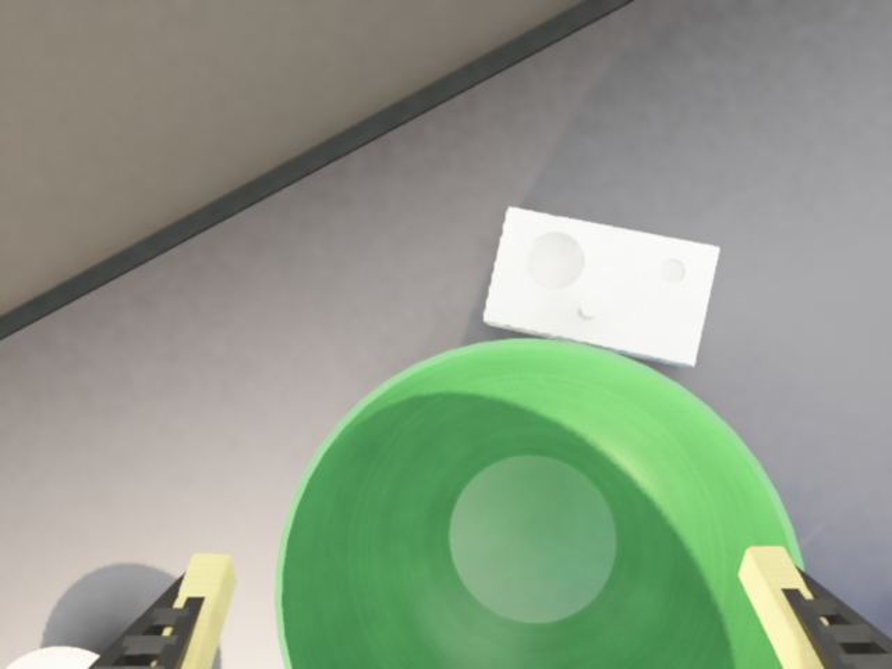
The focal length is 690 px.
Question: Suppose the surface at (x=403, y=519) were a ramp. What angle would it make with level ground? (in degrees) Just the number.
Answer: 45

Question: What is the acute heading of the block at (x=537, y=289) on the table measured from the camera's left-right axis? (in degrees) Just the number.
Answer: 13

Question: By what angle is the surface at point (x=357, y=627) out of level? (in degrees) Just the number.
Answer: 66

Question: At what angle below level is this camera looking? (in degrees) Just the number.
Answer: 82

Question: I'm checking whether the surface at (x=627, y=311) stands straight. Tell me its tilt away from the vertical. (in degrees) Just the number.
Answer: 90

